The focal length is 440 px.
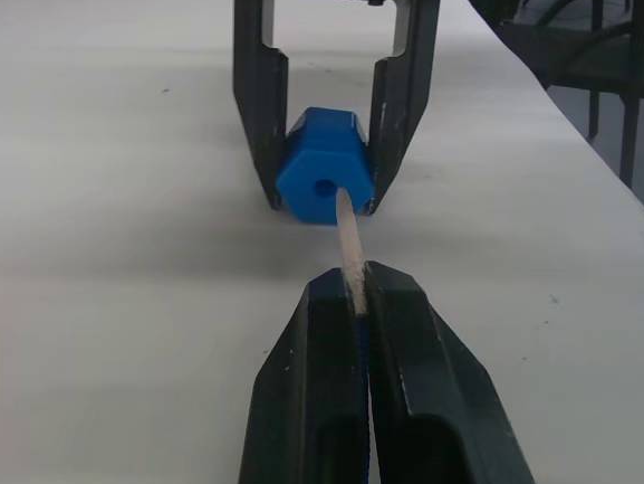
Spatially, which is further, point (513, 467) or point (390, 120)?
point (390, 120)

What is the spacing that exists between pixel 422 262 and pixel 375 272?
4.8 centimetres

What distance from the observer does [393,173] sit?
0.14m

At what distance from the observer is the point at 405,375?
6.3 cm

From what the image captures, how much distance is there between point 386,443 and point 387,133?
9.4cm

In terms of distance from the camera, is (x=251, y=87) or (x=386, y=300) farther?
(x=251, y=87)

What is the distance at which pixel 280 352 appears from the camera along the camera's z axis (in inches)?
2.80

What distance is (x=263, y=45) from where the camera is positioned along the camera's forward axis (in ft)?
0.41

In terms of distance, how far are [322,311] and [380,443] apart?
0.02 meters

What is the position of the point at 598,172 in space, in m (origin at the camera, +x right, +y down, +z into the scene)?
(0.113, -0.028, 0.179)

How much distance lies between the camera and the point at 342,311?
0.07 metres

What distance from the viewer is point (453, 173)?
16.9cm

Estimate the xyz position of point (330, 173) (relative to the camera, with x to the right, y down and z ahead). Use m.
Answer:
(0.003, -0.020, 0.132)

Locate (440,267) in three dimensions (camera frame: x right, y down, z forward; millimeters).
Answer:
(35, 8, 131)

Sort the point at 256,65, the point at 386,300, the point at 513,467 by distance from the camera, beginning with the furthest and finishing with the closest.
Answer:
the point at 256,65 → the point at 386,300 → the point at 513,467

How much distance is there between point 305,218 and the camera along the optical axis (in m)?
0.14

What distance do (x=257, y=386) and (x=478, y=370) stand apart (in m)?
0.03

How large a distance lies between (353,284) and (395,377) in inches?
1.14

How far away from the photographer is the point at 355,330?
7.1 cm

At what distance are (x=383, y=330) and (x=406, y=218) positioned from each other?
0.266 feet

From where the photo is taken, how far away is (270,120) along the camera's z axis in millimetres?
133

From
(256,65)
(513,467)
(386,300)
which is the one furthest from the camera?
(256,65)

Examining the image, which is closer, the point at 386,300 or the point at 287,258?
the point at 386,300
